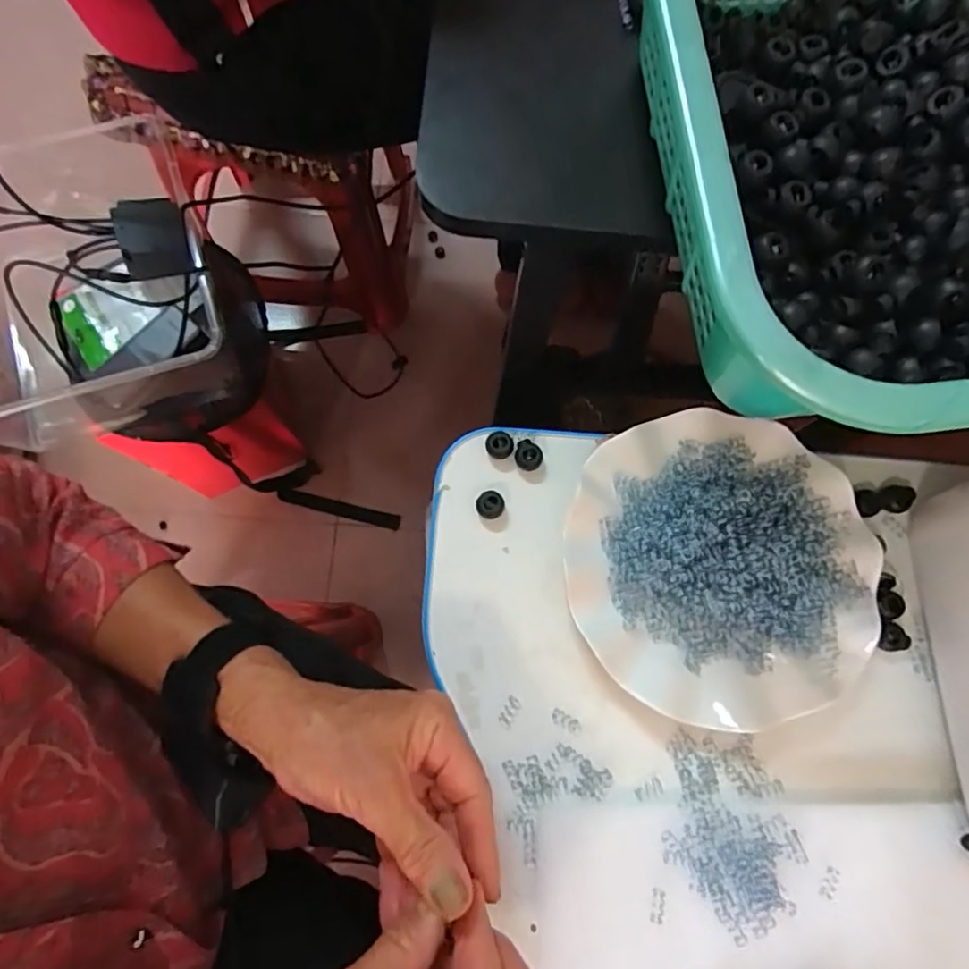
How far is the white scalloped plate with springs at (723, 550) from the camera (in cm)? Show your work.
Opposite edges: (713, 408), (713, 730)
True size ≈ 19.2 cm
Apparent size = 730 - 408 = 322 px
Focal length ≈ 600 px
Distance from the camera = focal length · true size / apparent size = 600 · 19.2 / 322 = 35.8 cm
